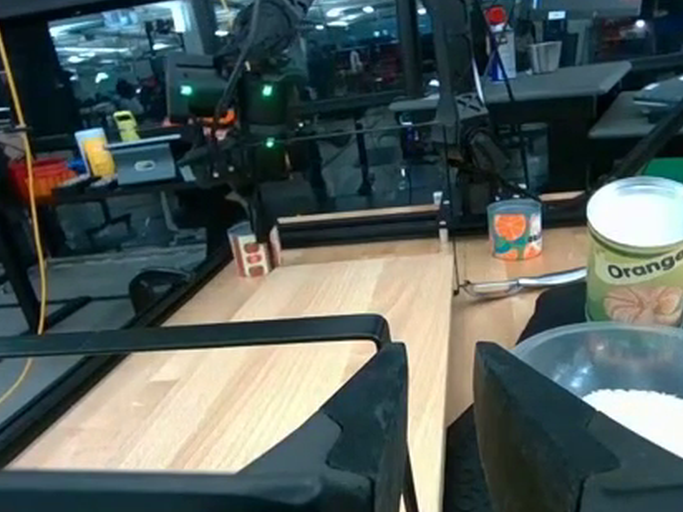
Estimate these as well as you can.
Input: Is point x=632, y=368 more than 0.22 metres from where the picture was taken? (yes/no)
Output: yes
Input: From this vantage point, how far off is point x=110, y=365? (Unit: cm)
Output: 54.2
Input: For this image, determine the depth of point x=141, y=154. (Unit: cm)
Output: 228.6
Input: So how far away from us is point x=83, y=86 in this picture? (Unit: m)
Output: 4.053
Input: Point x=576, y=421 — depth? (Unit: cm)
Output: 6.8
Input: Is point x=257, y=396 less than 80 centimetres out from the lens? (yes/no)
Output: yes
